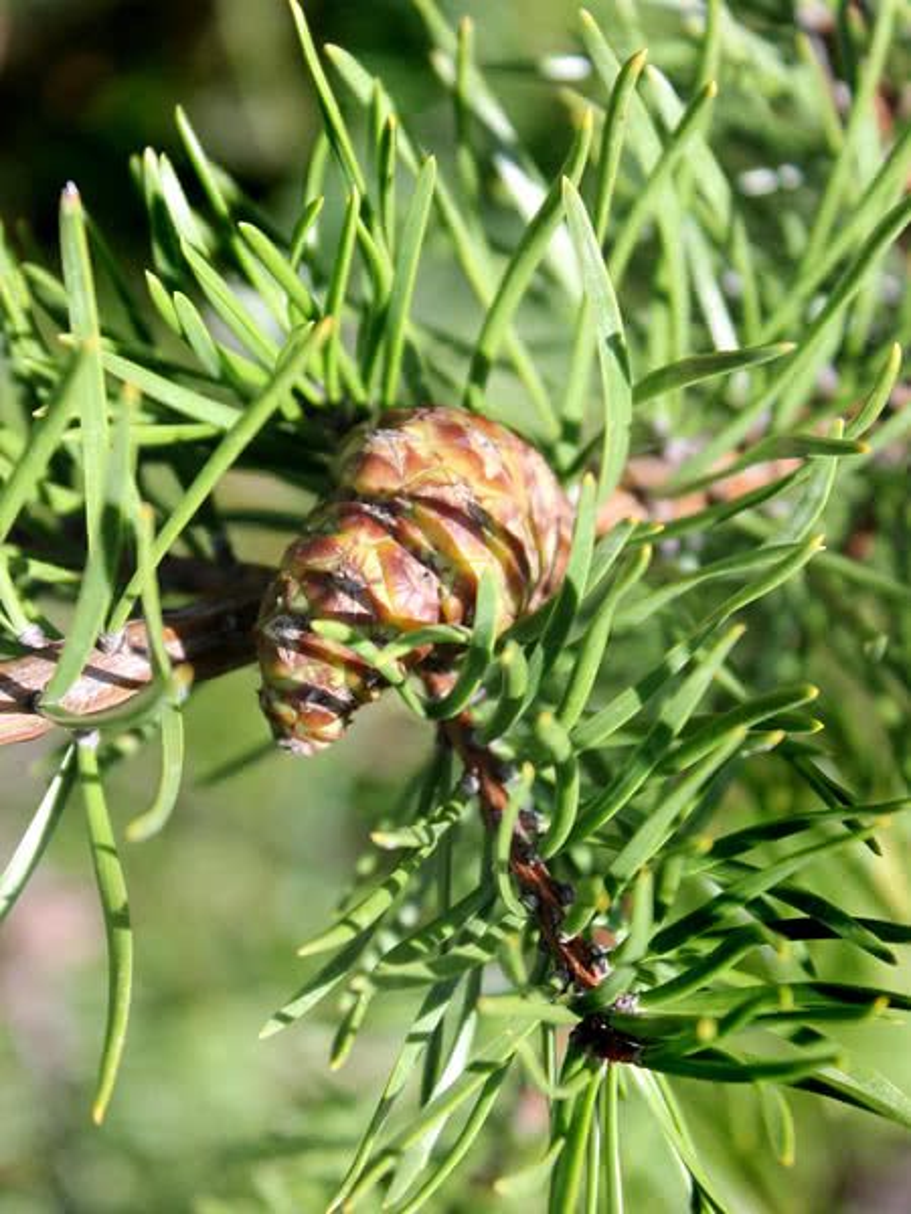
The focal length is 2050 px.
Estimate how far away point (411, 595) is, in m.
0.179
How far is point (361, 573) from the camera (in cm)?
17.9
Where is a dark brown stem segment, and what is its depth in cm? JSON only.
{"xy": [525, 850], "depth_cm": 18.3}
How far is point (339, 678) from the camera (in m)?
0.179
